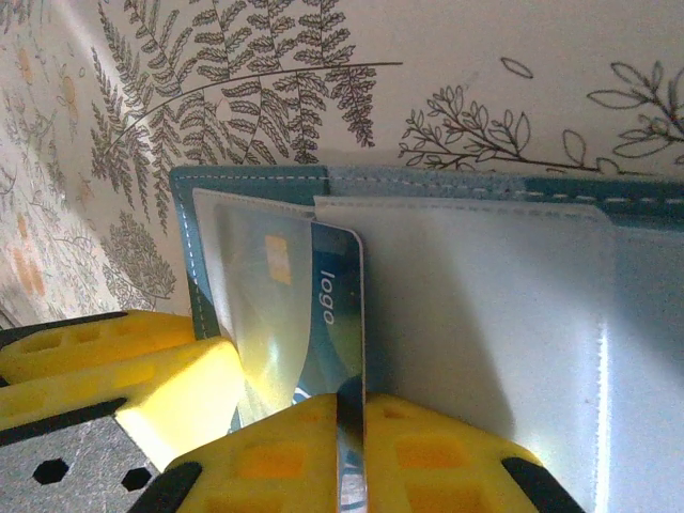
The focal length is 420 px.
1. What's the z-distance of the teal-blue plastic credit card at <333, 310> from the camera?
approx. 8.9cm
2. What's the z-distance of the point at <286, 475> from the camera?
approx. 6.8cm
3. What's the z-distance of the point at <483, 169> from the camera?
approx. 7.0cm
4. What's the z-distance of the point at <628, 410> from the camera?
approx. 6.2cm
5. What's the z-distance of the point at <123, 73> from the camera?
approx. 14.5cm
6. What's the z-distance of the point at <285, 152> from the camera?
approx. 10.1cm
